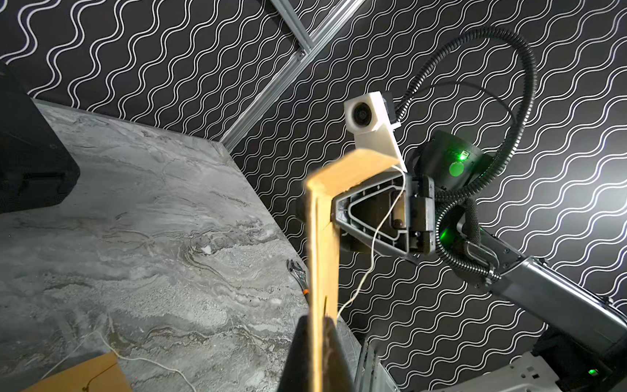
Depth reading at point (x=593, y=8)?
50.3 centimetres or so.
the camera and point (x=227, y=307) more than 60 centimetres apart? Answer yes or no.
no
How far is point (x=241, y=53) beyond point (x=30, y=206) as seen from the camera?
Something like 33.7 centimetres.
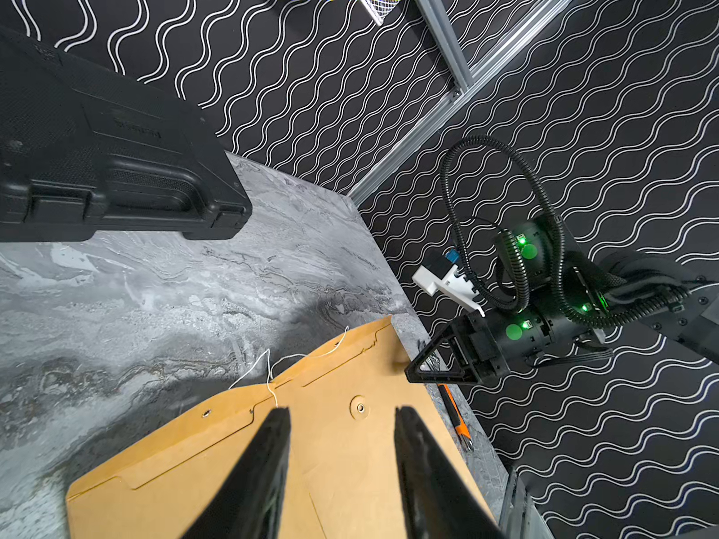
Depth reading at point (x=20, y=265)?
21.7 centimetres or so.
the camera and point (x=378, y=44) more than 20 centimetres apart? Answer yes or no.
yes
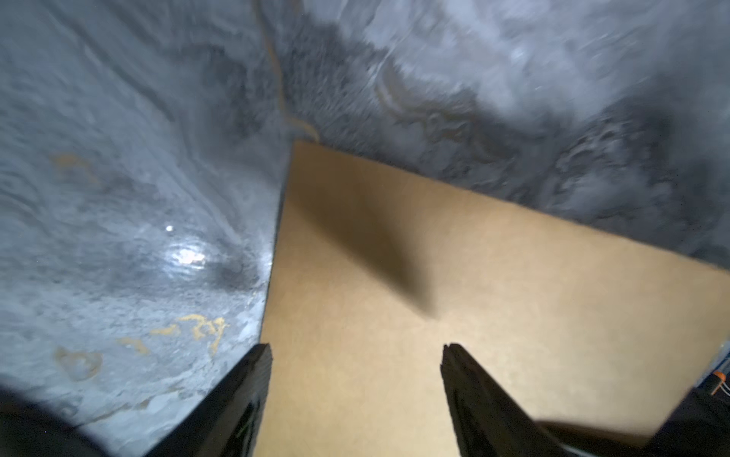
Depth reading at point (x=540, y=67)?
12.5 centimetres or so.
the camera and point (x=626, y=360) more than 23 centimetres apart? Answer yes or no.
no
